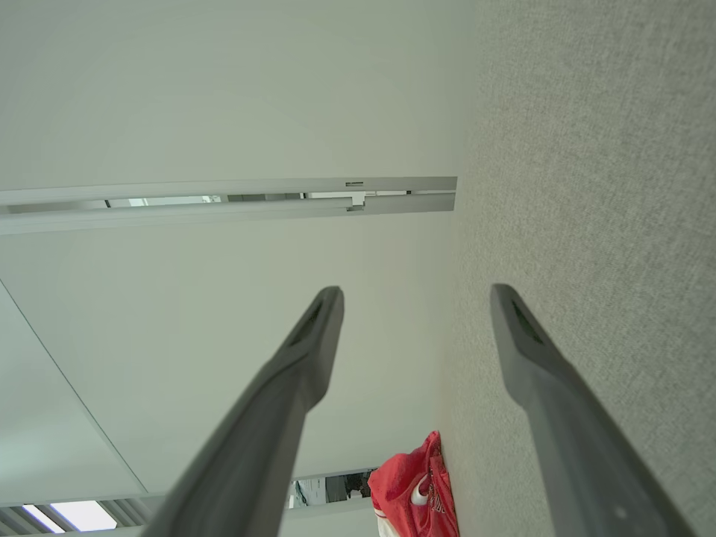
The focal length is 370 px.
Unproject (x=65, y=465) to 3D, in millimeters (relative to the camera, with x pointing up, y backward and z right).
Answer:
(-642, -1270, -950)

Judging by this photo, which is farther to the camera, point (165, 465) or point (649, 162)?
point (165, 465)

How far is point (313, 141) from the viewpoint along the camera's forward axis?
714mm

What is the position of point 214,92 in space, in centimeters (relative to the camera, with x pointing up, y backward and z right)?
(30.9, -67.4, -25.1)

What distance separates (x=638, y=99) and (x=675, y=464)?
147mm

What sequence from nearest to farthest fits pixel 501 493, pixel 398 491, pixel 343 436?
pixel 501 493 → pixel 398 491 → pixel 343 436

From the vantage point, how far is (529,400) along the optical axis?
0.08 meters

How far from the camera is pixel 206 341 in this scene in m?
0.98

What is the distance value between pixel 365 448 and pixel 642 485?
1.32 m

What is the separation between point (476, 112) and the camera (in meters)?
0.32

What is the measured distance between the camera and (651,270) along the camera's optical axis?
0.435 ft

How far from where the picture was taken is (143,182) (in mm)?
764

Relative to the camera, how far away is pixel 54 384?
1.06 meters

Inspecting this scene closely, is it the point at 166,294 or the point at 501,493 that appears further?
the point at 166,294

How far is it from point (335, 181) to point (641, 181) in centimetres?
65.8

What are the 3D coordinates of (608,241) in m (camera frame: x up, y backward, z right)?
(0.012, -0.156, 0.115)

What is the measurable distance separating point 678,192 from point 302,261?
777 mm

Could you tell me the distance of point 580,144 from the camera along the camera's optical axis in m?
0.17

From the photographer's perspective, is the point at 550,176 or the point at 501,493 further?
the point at 501,493

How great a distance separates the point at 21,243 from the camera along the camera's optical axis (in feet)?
2.74

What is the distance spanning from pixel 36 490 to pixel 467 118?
1.83 meters

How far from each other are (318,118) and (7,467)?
5.020ft

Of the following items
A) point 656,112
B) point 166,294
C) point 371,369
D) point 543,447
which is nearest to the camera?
point 543,447
